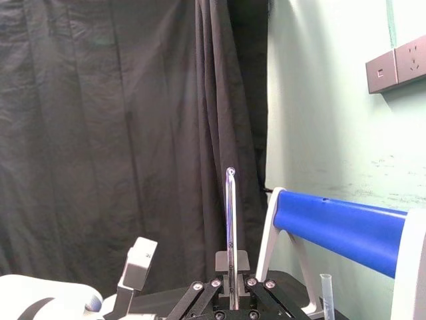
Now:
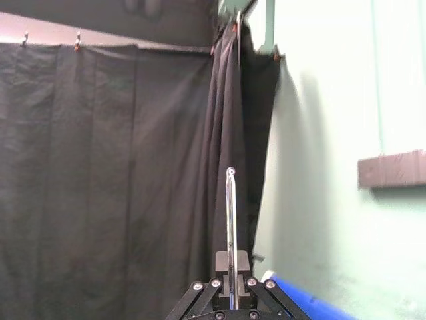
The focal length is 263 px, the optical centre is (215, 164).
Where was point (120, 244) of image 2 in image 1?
[132, 196]
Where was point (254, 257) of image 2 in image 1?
[266, 191]
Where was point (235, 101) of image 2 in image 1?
[224, 24]
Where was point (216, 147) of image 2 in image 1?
[211, 81]
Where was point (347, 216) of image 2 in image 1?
[358, 128]
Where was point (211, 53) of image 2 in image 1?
out of view
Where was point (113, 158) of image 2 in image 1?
[108, 112]
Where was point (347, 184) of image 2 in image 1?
[355, 94]
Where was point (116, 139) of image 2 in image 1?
[107, 91]
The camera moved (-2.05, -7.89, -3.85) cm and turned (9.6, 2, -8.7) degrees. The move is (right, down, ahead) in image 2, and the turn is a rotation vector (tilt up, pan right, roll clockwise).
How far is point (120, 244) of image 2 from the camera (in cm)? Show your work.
In image 1: (132, 196)
Lens distortion: small
Corrected for the turn = (132, 196) rotated by (-9.6, -2, 8.7) degrees = (111, 228)
Parallax in y = 228 - 244 = -16 px
Pixels from centre = 228 - 164 = 64 px
Depth = (focal length * move down - pixels from centre * move ahead) / parallax = (263 * (-7.89) - 64 * (-3.85)) / (-16) = (-2075.07 - (-246.4)) / (-16) = -1828.67 / (-16) = 114.3 cm
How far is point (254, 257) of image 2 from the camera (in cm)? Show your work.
In image 1: (266, 191)
Lens distortion: small
Corrected for the turn = (266, 191) rotated by (-9.6, -2, 8.7) degrees = (250, 243)
Parallax in y = 243 - 257 = -14 px
Pixels from centre = 243 - 164 = 79 px
Depth = (focal length * move down - pixels from centre * move ahead) / parallax = (263 * (-7.89) - 79 * (-3.85)) / (-14) = (-2075.07 - (-304.15)) / (-14) = -1770.92 / (-14) = 126.5 cm
